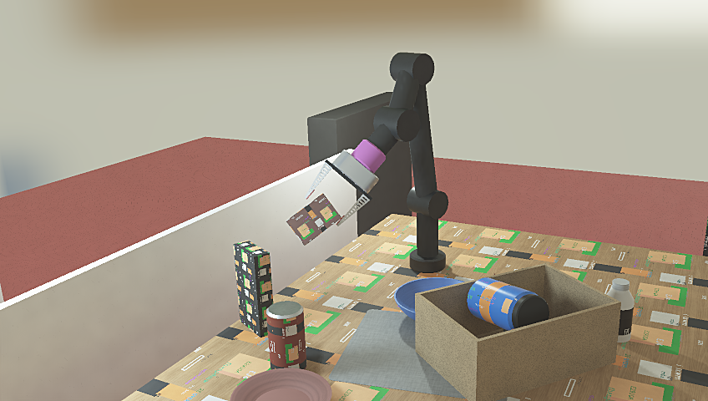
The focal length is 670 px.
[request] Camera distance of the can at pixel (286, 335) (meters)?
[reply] 1.16 metres
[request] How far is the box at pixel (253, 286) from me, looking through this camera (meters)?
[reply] 1.31 metres
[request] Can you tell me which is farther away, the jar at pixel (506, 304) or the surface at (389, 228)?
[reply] The surface at (389, 228)
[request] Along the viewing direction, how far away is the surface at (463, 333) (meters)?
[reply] 1.09 metres
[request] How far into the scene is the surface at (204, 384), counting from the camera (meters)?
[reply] 1.18 metres
